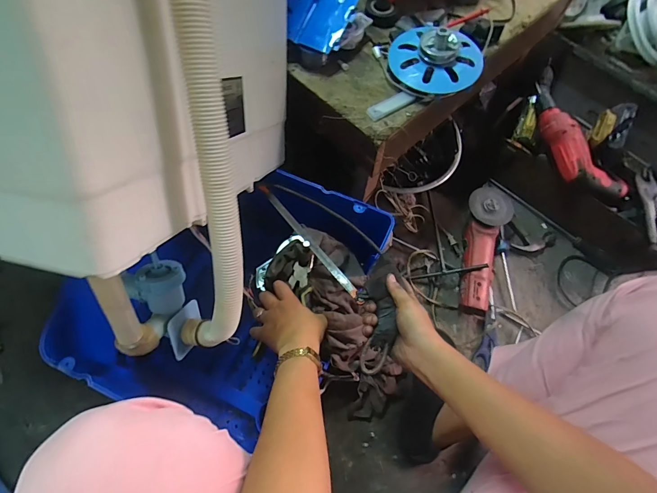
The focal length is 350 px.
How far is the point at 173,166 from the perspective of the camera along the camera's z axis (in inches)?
13.97

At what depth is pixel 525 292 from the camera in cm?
80.2

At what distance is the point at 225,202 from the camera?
0.35 m

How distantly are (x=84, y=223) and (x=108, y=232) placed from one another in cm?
2.0

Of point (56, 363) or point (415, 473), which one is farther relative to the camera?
point (415, 473)

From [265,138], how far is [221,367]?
1.380ft

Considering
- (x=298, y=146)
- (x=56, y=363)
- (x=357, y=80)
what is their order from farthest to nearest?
(x=298, y=146) > (x=357, y=80) > (x=56, y=363)

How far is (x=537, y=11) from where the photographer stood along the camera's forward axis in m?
0.68

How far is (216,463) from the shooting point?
11.91 inches

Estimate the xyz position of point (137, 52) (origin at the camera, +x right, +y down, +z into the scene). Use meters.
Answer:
(-0.157, -0.159, 0.286)

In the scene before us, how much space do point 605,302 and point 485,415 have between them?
0.24 metres

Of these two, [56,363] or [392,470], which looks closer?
[56,363]

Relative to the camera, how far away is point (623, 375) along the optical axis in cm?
41.5

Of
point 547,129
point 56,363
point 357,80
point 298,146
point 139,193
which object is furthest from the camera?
point 298,146

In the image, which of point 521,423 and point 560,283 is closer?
point 521,423

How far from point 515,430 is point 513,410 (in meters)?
0.02

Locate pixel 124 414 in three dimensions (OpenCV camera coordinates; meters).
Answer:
(-0.168, 0.139, 0.289)

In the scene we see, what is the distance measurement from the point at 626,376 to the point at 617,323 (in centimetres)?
6.2

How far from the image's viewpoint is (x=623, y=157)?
80.9cm

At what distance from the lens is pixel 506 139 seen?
82.5 cm

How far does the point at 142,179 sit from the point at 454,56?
1.640ft

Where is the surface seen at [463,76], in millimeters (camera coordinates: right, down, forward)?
(217, -274, 563)

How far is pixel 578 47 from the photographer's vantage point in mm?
828
